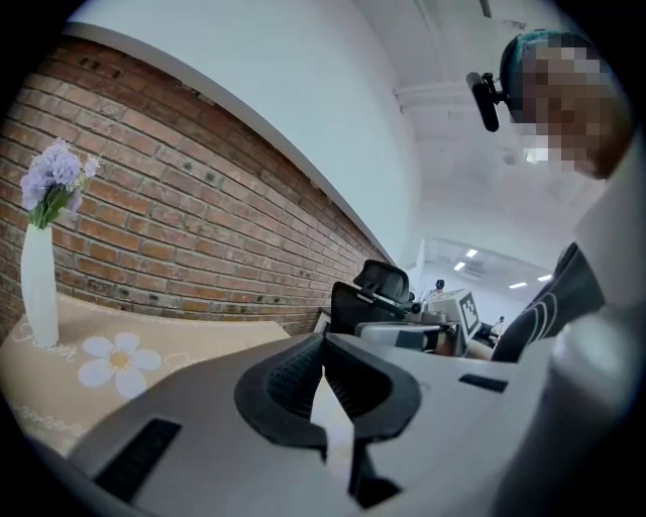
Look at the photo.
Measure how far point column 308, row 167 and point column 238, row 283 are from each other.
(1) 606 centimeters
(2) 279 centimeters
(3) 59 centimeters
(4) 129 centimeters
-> 3
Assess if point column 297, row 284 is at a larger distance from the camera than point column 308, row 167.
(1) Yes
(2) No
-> 1
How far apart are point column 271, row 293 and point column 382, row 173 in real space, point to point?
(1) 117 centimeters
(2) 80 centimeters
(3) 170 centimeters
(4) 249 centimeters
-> 1
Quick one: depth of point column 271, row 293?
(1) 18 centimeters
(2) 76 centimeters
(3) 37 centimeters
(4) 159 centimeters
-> 2
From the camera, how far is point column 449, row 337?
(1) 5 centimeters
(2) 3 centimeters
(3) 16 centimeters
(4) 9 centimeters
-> 3
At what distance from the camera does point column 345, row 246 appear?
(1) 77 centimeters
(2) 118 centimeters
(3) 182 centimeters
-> 2
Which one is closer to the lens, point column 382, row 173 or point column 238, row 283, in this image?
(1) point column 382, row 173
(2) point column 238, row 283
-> 2
